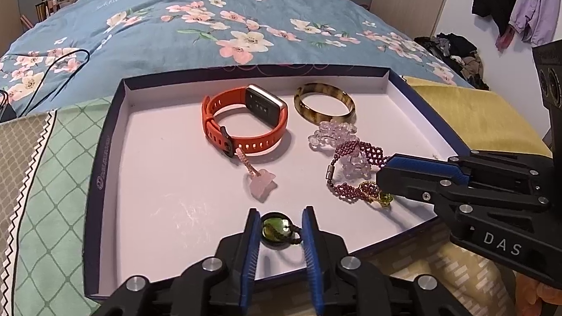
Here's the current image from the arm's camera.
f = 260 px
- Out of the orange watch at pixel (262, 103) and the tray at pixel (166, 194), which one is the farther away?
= orange watch
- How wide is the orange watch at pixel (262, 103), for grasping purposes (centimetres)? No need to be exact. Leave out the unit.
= 7
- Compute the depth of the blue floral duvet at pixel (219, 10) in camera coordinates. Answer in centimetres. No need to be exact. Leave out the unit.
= 67
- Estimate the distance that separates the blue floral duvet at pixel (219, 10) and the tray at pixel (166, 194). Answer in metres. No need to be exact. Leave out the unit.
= 0.69
